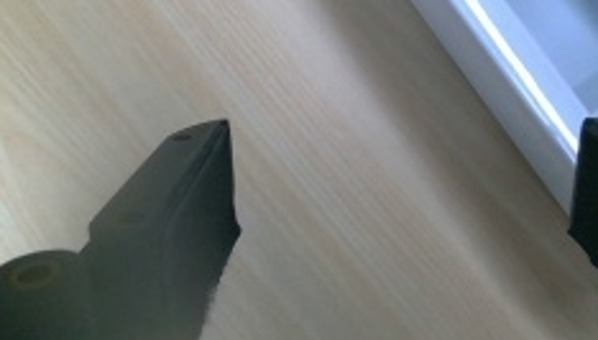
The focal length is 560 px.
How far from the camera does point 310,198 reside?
7.77 inches

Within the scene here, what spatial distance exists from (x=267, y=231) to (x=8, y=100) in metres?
0.104

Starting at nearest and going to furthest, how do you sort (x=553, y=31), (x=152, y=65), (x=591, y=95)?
(x=591, y=95), (x=553, y=31), (x=152, y=65)

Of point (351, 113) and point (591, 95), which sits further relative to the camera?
point (351, 113)

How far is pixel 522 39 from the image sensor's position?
4.32 inches

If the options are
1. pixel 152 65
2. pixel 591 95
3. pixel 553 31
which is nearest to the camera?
pixel 591 95

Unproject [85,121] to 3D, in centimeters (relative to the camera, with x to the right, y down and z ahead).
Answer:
(-7.5, -1.8, 20.5)

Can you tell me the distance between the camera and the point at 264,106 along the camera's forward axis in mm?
198

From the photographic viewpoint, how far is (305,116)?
0.196 meters

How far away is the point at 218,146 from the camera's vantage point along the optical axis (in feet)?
0.312

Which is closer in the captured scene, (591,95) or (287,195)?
(591,95)

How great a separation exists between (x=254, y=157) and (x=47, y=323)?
0.138m

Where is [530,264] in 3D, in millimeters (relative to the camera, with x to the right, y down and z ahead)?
(81, 33, 190)

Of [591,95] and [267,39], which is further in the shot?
[267,39]

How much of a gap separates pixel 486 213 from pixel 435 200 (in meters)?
0.018

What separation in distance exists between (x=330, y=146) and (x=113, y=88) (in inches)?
3.17

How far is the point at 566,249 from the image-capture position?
188 millimetres

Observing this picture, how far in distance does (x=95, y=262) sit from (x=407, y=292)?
0.469 feet

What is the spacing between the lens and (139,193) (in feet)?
0.260

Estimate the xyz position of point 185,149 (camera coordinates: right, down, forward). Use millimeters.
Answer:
(-18, -3, 90)

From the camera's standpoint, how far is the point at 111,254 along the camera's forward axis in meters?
0.070

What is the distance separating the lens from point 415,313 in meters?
0.195
